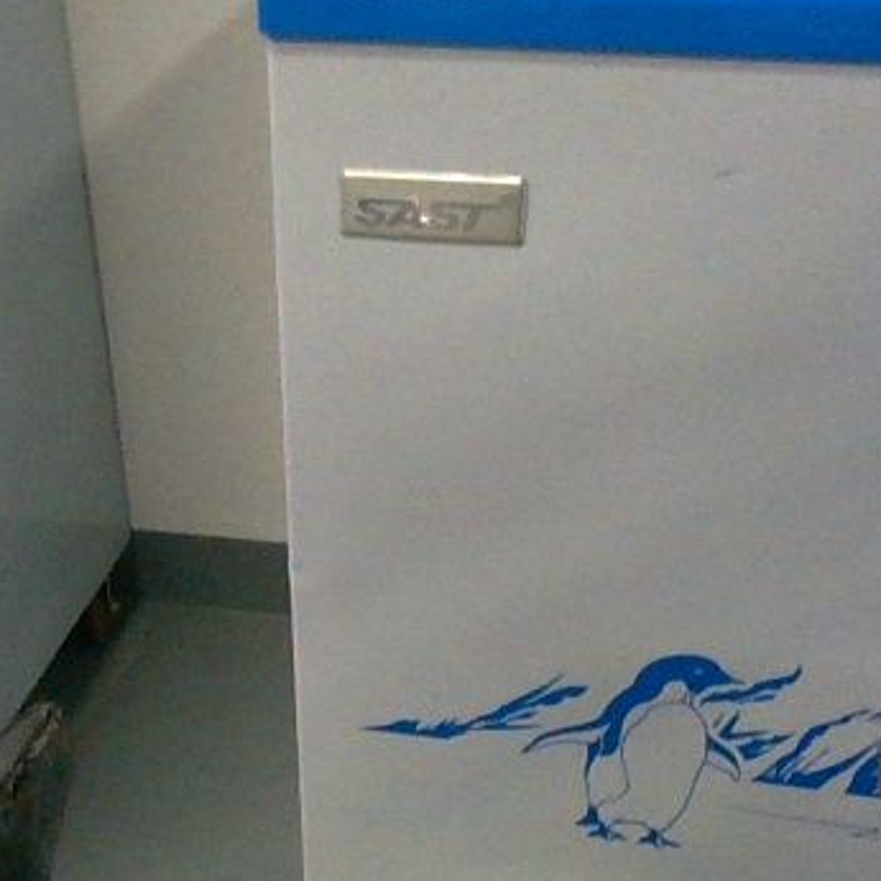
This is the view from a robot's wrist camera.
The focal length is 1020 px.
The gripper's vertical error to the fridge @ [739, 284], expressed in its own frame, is 1.5 inches down.
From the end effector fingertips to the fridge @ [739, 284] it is 12.6 inches.
